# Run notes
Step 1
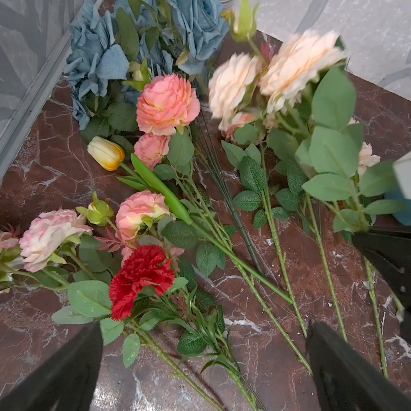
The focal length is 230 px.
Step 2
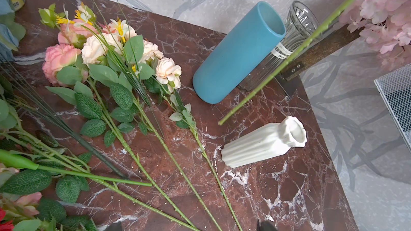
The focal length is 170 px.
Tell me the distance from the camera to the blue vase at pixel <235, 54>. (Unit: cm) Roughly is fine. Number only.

33

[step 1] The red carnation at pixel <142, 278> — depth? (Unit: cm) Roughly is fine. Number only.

21

